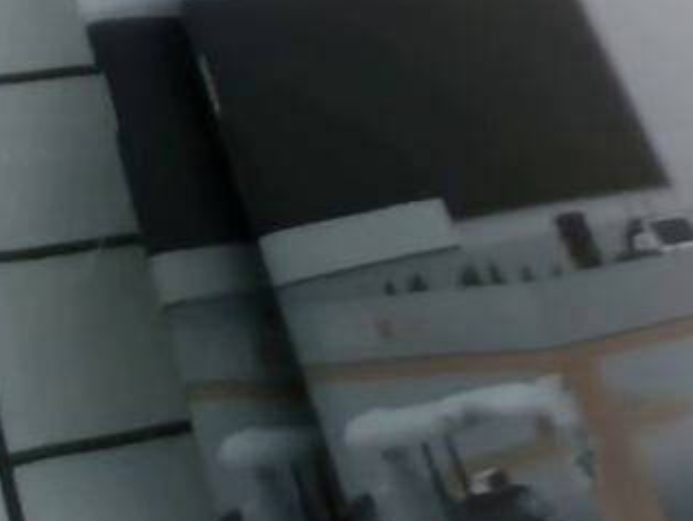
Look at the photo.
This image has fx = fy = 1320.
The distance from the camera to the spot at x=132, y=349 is 11 in.
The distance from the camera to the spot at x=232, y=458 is 9 in.
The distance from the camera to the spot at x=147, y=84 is 11 in.
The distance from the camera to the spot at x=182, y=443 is 11 in.
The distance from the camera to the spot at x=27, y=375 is 10 in.
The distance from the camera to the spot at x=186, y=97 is 11 in.
